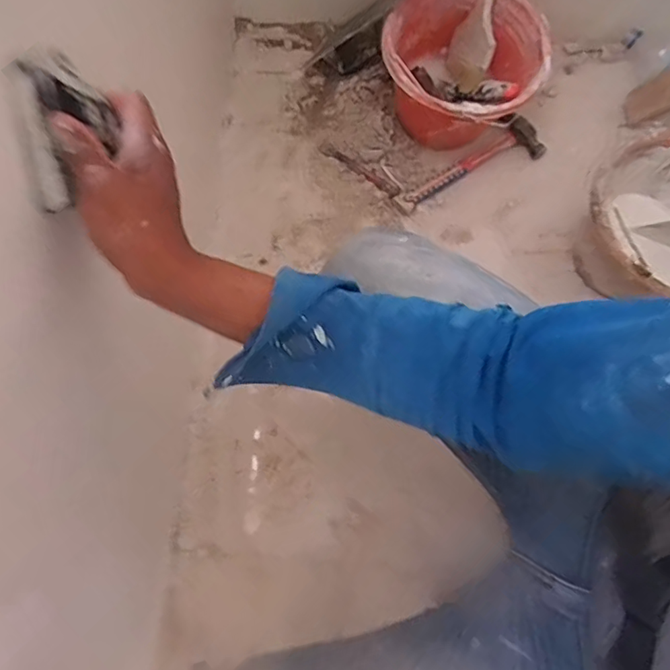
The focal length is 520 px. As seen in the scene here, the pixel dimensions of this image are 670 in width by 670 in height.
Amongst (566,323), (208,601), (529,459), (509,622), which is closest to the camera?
(566,323)

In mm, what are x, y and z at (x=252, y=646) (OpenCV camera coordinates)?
(-121, 456, 756)

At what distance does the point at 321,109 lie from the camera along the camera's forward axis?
3.094ft

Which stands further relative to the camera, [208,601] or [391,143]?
[391,143]

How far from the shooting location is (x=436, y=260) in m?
0.516

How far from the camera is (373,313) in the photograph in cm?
34.9

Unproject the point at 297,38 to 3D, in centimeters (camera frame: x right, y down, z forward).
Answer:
(-7.0, -55.6, 97.9)

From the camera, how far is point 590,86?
0.967m

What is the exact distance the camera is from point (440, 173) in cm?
90.7

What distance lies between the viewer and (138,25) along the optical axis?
915 mm

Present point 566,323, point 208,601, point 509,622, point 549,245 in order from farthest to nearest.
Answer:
point 549,245 → point 208,601 → point 509,622 → point 566,323

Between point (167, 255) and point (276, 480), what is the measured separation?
21.73 inches

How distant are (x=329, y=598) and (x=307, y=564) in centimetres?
5.8

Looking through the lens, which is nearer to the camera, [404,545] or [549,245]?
[404,545]

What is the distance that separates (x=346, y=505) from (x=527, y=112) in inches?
30.50

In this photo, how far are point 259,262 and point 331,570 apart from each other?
1.626ft

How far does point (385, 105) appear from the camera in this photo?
923 millimetres

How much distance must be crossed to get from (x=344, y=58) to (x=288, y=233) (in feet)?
1.156

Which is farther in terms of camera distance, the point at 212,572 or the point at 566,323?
the point at 212,572

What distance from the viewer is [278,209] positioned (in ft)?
2.925

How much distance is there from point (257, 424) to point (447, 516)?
1.035ft

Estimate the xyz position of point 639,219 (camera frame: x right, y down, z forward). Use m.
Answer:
(0.498, -0.189, 0.871)

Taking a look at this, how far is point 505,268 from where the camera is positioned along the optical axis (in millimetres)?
892
